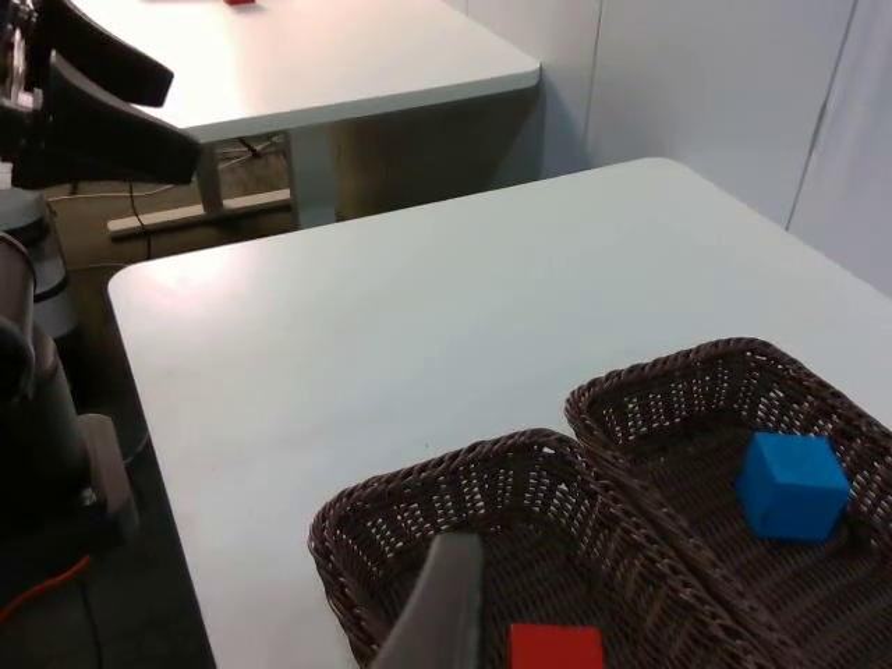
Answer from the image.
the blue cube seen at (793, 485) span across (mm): 73
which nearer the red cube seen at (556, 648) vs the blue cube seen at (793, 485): red cube
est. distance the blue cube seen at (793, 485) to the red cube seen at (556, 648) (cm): 19.8
